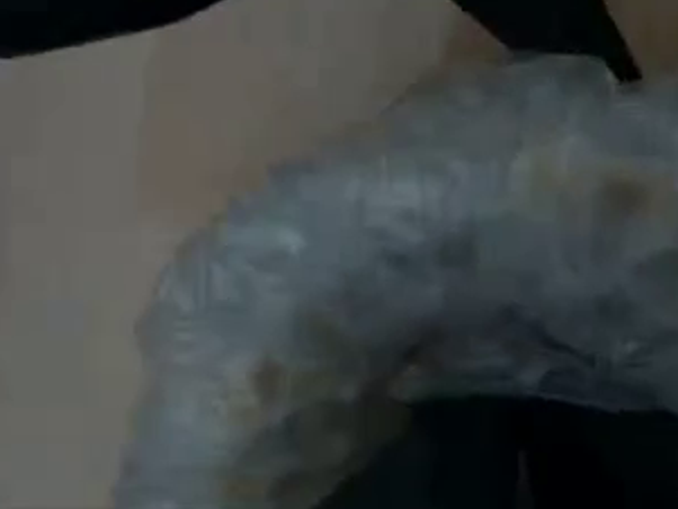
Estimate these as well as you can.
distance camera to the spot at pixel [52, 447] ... 0.181 meters
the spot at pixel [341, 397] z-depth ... 0.099 meters
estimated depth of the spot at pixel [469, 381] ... 0.085 meters
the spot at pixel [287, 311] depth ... 0.098 meters
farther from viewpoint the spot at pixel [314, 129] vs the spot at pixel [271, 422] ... the spot at pixel [314, 129]
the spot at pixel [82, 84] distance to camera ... 0.185 meters
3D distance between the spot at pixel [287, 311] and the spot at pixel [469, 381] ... 0.026 meters
